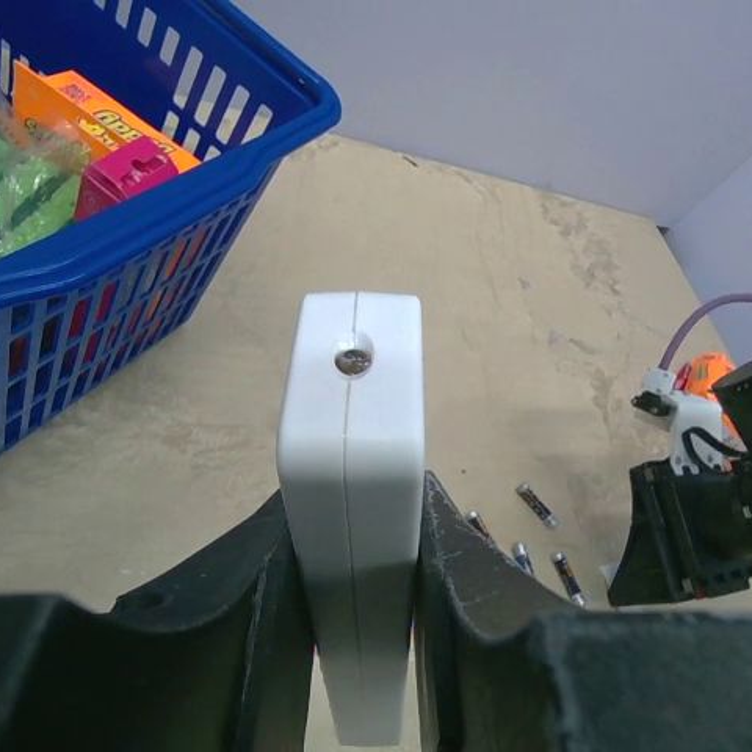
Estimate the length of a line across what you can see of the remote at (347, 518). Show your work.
Actual span ~ 1.9 cm
Opposite edges: (287, 518), (420, 518)
Span in the image = 420 - 287 = 133 px
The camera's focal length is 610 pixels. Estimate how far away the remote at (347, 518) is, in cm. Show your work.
Depth = focal length * actual span / span in the image = 610 * 1.9 / 133 = 8.7 cm
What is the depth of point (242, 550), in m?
0.092
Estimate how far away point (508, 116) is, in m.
0.702
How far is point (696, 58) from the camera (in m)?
0.693
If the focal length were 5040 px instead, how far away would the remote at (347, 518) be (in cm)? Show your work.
Depth = focal length * actual span / span in the image = 5040 * 1.9 / 133 = 72.0 cm
